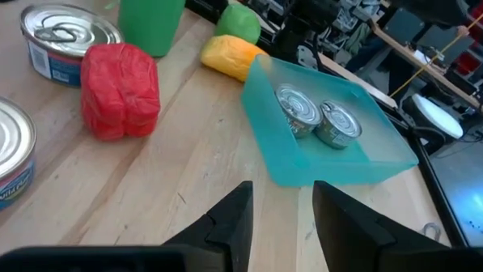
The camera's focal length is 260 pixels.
Of the red pepper located at <120, 91> and the green cup, is the red pepper located at <120, 91> the one that isn't nearer the camera? No.
Making a collage where they overlap and the real depth order is kept, which of the green cup or the red pepper located at <120, 91> goes behind? The green cup.
Which answer, left or right, is the true side of the gripper where the red pepper located at <120, 91> sits in the camera view? Left.
